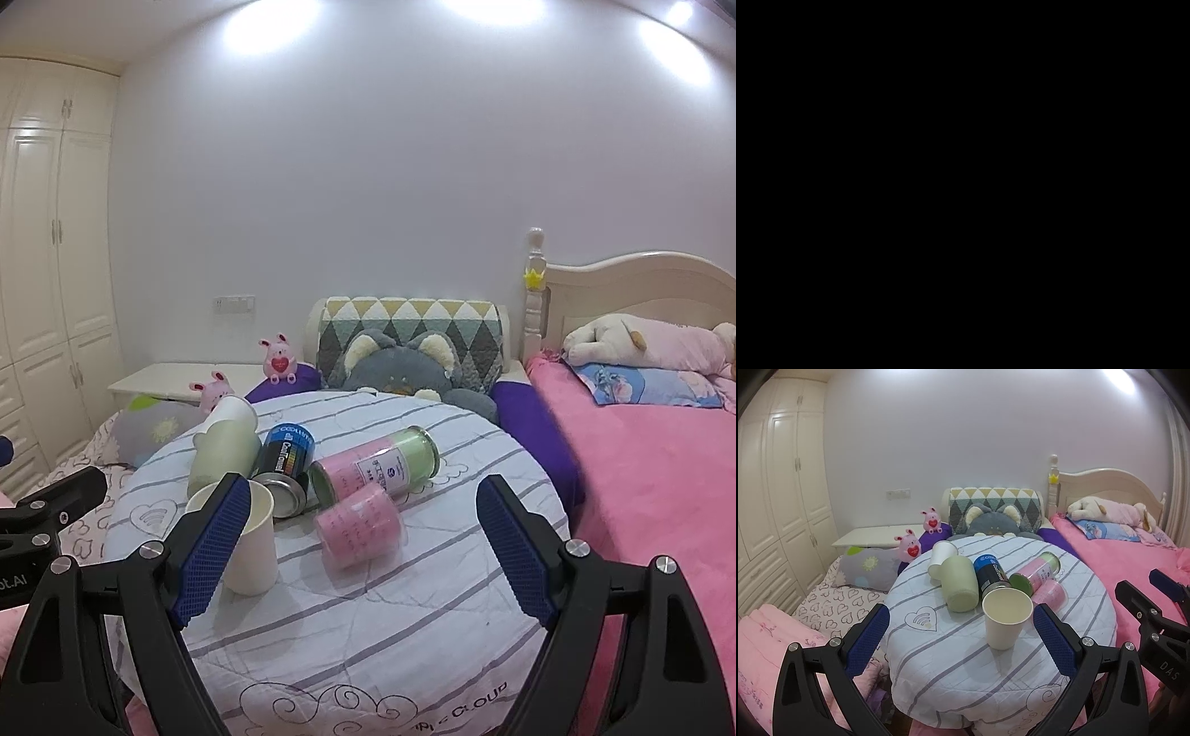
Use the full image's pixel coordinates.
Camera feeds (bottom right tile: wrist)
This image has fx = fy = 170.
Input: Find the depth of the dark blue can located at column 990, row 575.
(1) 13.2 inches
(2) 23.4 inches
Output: 1
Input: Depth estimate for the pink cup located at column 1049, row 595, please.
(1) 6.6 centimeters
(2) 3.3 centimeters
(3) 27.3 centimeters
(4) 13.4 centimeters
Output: 3
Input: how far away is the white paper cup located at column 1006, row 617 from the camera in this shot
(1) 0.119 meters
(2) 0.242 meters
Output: 2
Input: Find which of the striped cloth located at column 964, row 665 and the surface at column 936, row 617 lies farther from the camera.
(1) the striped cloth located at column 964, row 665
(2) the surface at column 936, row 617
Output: 2
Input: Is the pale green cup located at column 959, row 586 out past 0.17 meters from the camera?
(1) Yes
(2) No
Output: 1
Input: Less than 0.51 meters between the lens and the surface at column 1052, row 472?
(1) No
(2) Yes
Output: 1
